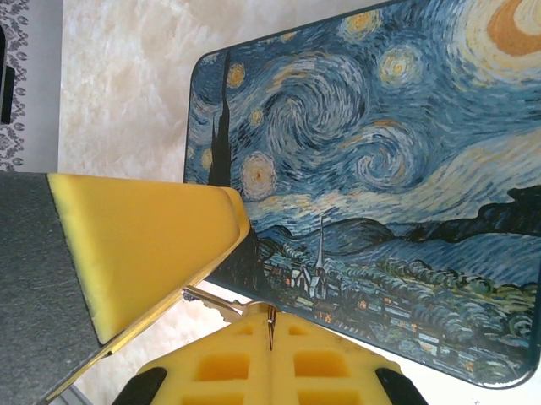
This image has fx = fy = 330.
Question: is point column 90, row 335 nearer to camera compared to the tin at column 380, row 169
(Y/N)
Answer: Y

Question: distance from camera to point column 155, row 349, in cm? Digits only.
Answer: 35

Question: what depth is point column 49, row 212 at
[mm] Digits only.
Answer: 65

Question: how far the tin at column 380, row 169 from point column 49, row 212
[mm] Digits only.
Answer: 103

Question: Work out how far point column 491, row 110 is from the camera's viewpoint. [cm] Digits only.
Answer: 10

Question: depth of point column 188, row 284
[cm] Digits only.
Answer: 8

